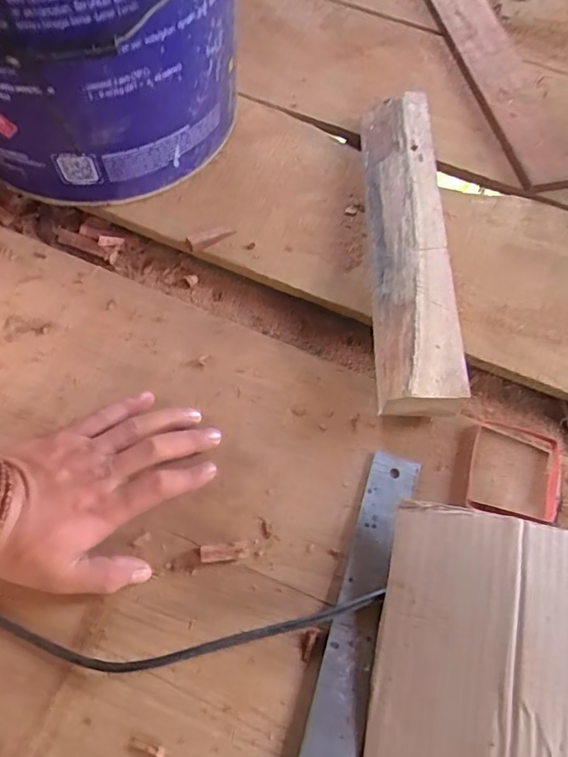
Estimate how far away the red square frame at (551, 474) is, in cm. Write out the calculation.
Endpoints: (513, 426), (513, 516)
Actual size ≈ 6.9 cm
Apparent size = 516 − 426 = 90 px
Focal length ≈ 530 px
Depth = focal length × actual size ÷ apparent size = 530 × 6.9 ÷ 90 = 40.6 cm
